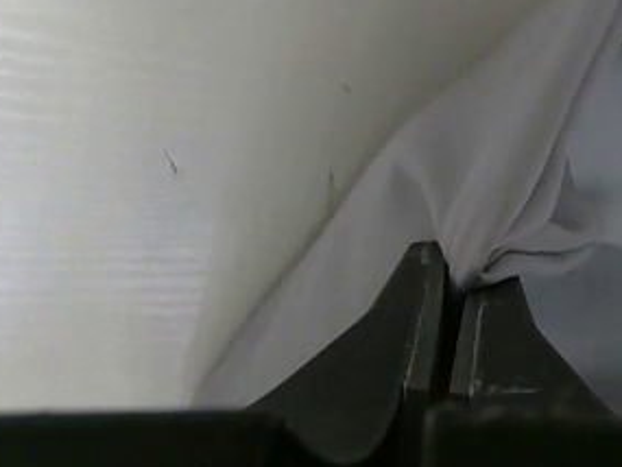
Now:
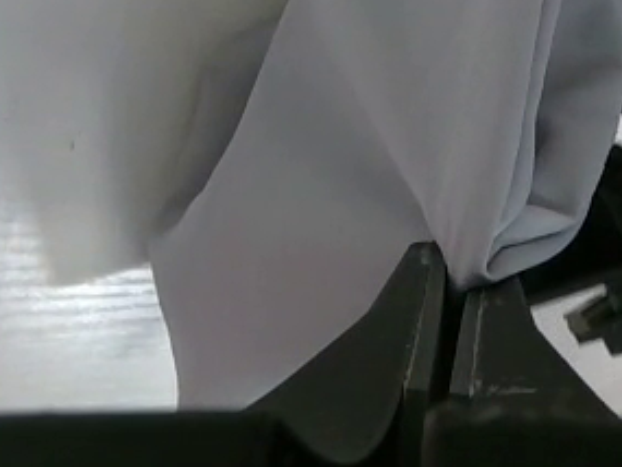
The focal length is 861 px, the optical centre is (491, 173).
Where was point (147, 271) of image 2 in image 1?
out of view
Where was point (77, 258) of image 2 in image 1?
out of view
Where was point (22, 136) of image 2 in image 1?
hidden
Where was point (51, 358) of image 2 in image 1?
out of view
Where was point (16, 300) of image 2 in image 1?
out of view
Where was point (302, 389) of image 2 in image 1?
on the gripper
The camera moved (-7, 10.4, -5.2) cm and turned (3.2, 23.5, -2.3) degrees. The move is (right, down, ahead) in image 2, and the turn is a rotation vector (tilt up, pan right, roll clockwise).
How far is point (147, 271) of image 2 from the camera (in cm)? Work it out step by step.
In image 1: out of view, so can't triangulate
Depth by eye ≈ 29.4 cm
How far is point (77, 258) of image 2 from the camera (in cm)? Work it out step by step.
In image 1: out of view, so can't triangulate
Depth by eye ≈ 27.5 cm
